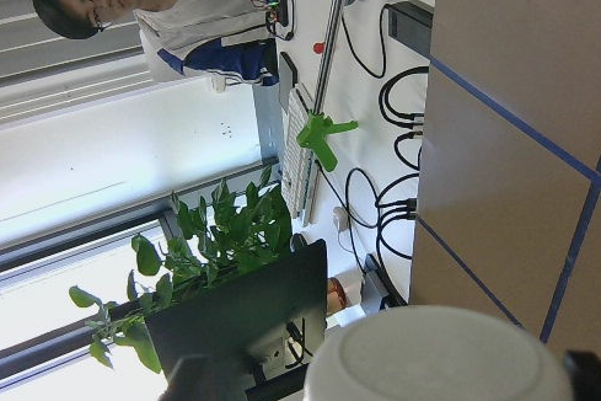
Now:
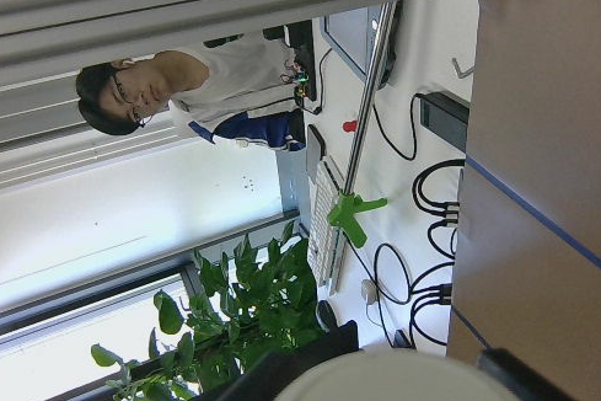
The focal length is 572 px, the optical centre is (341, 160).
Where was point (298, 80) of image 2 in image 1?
[268, 4]
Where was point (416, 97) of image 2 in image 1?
[384, 9]
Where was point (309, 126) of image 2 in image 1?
[281, 53]
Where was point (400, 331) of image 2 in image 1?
[370, 255]
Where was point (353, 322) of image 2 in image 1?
[322, 240]
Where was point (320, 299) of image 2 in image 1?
[294, 232]
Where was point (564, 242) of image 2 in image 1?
[523, 134]
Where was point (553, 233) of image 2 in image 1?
[513, 125]
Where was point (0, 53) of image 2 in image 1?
out of view
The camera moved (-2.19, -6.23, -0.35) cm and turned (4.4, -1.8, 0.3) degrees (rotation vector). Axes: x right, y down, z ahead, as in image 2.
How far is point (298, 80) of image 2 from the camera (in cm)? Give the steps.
Match in image 1: (268, 4)
Lens distortion: small
Without the rotation = (268, 4) rotated by (-4.4, 1.8, -0.3) degrees = (287, 51)
Shift in y = 51 - 80 = -29 px
Pixels from centre = 51 - 160 = -109 px
Depth = (focal length × move down - pixels from centre × move ahead) / shift = (572 × (-6.23) - (-109) × (-0.35)) / (-29) = (-3563.56 - 38.15) / (-29) = -3601.71 / (-29) = 124.2 cm
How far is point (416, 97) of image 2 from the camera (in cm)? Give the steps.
Match in image 1: (384, 9)
Lens distortion: small
Without the rotation = (384, 9) rotated by (-4.4, 1.8, -0.3) degrees = (401, 55)
Shift in y = 55 - 97 = -42 px
Pixels from centre = 55 - 160 = -105 px
Depth = (focal length × move down - pixels from centre × move ahead) / shift = (572 × (-6.23) - (-105) × (-0.35)) / (-42) = (-3563.56 - 36.75) / (-42) = -3600.31 / (-42) = 85.7 cm
